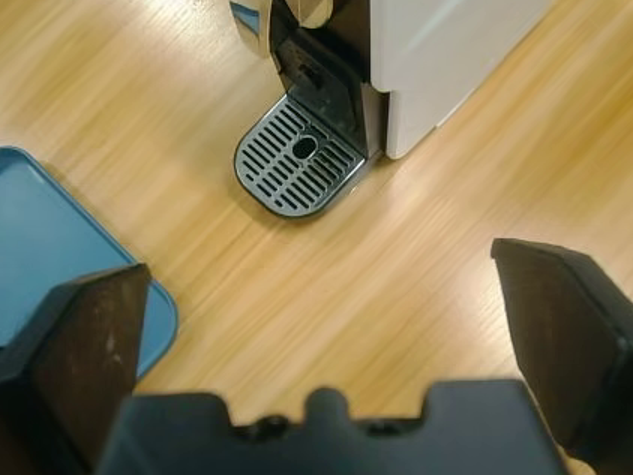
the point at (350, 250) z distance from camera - 0.335 meters.
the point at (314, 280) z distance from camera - 0.332 meters.
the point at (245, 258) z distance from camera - 0.343 meters.
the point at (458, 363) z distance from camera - 0.302 meters.
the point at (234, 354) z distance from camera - 0.322 meters.
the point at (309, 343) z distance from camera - 0.318 meters.
